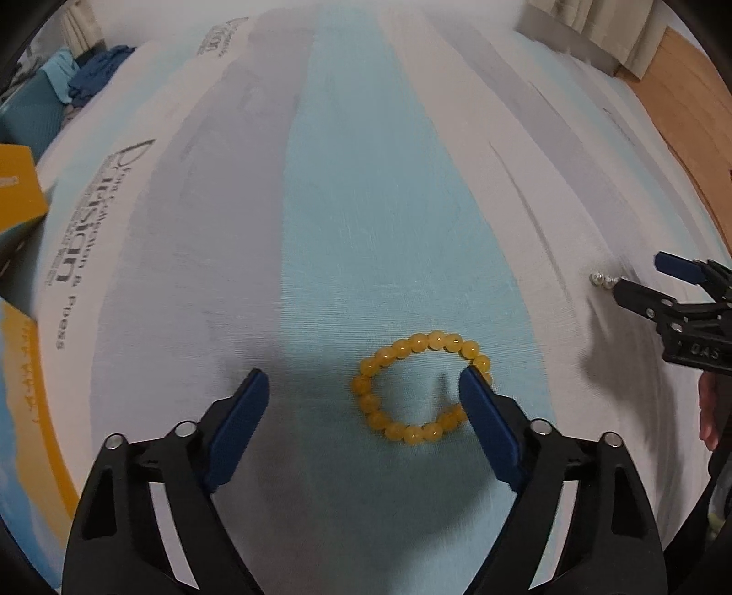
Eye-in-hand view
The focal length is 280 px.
<question>What depth would a depth sensor at the camera report for the spot at pixel (x=498, y=120)? Round it.</question>
<answer>About 27 centimeters</answer>
<question>Is the spot at pixel (x=606, y=314) more remote from the camera than the spot at pixel (x=558, y=116)? Answer yes or no.</question>
<answer>No</answer>
<question>Identify the one closer to the camera: the spot at pixel (x=324, y=513) or the spot at pixel (x=253, y=356).</question>
<answer>The spot at pixel (x=324, y=513)</answer>
